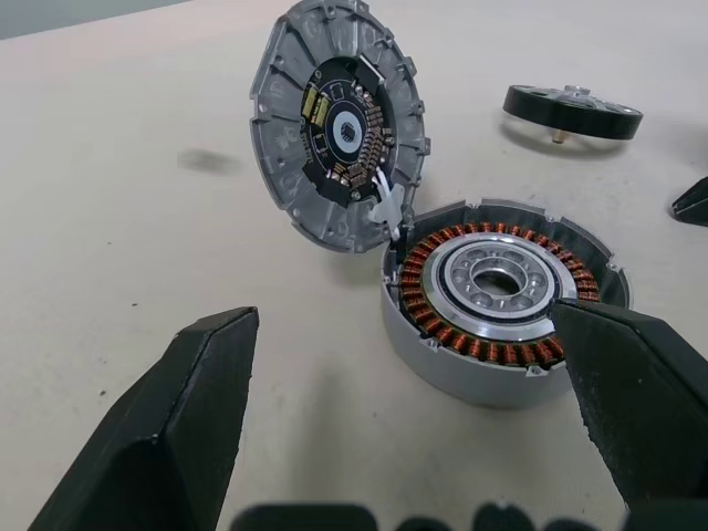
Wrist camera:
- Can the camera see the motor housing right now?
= Yes.
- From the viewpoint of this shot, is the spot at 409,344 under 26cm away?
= Yes.
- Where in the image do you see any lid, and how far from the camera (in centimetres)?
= 340,123, 16.7cm
